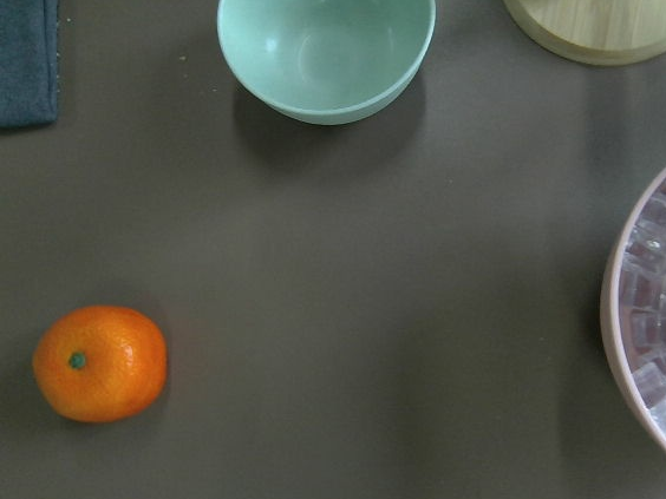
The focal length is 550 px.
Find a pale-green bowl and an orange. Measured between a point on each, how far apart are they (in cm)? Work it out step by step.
Pale-green bowl: pixel (321, 41), depth ≈ 38.8 cm
Orange: pixel (100, 363), depth ≈ 31.6 cm
Difference in the image plane ≈ 24.8 cm
Depth difference = 38.8 − 31.6 = 7.2 cm
Total distance = √(difference in the image plane² + depth difference²) = √(24.8² + 7.2²) = 25.8 cm
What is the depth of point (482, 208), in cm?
36.9
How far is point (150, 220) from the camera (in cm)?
38.4
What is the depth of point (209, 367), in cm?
36.5
